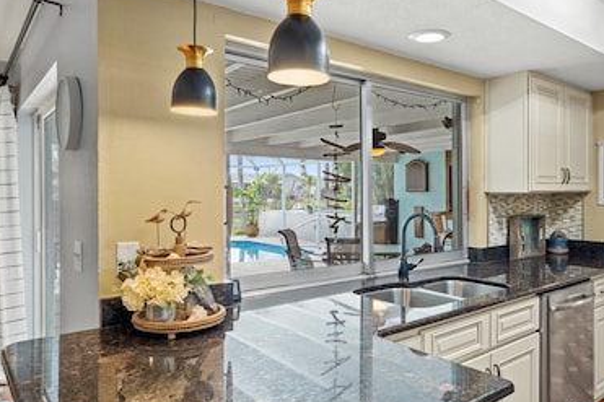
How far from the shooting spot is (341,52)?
8.03ft

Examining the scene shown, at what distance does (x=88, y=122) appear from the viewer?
1.87 metres

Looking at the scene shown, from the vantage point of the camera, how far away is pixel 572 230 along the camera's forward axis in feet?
11.9

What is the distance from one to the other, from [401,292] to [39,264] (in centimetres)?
267

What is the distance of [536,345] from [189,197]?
1.87 meters

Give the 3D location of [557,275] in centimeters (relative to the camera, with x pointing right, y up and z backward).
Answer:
(152, -44, -266)

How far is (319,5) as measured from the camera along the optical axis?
6.61 ft

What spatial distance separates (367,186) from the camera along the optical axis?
9.22 feet

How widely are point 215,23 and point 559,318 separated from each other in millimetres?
2262

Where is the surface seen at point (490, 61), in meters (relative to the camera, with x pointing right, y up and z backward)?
(1.13, 0.84, -2.72)

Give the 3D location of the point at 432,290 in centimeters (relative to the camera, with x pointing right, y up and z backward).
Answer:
(75, -51, -265)

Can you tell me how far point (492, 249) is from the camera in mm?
3233

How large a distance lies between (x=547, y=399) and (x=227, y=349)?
184 cm

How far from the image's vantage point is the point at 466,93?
3.11 m

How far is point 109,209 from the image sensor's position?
178 centimetres

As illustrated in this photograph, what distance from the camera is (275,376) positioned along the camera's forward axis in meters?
1.27

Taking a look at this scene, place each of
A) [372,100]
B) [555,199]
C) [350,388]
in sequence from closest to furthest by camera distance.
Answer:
1. [350,388]
2. [372,100]
3. [555,199]

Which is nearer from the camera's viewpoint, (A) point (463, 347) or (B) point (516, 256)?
(A) point (463, 347)

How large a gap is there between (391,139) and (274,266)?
1124 millimetres

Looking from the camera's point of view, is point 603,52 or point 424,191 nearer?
point 603,52

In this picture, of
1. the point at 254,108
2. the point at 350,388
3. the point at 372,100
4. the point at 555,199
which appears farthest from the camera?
the point at 555,199

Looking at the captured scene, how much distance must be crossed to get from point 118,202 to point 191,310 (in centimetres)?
47

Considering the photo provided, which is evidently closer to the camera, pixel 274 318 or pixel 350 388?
pixel 350 388
